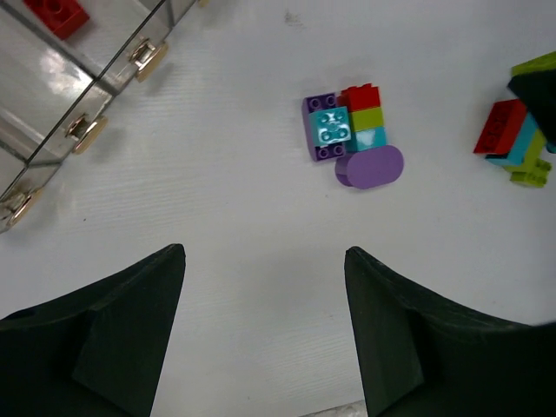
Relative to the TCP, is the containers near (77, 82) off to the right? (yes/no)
no
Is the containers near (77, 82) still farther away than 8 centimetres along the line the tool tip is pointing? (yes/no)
yes
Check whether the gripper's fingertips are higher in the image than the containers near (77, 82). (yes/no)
no
